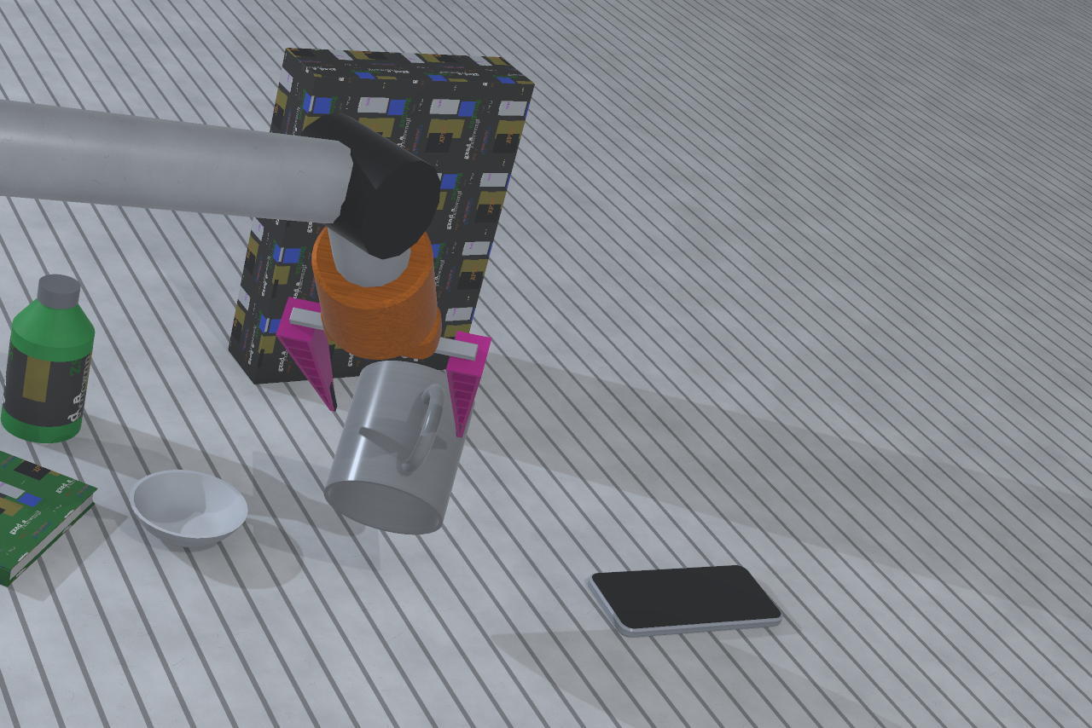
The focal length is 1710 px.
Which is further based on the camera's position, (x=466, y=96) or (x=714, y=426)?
(x=714, y=426)

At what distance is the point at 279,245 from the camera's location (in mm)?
1394

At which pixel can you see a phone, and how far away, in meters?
[683, 600], 1.319 meters

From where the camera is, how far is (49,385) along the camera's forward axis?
4.184ft

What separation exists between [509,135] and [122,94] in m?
0.659

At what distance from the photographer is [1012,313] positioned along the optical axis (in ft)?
6.664

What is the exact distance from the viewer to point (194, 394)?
141.5cm

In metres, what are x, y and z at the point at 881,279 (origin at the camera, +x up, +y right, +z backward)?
(0.100, 0.396, -2.021)

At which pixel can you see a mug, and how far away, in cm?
[397, 450], 116.0 cm

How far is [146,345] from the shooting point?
4.800 ft

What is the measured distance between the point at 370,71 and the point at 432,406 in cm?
34.8

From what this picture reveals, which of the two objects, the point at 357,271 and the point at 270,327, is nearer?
the point at 357,271

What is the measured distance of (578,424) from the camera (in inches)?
60.41

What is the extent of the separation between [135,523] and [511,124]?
46.5 cm

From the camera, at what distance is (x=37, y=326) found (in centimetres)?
126.0

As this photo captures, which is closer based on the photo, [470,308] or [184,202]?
[184,202]

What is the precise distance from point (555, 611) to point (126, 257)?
0.581 meters

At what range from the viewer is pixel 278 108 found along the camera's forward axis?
137.9cm

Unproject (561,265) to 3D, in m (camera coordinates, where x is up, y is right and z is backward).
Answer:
(0.105, 0.017, -1.824)
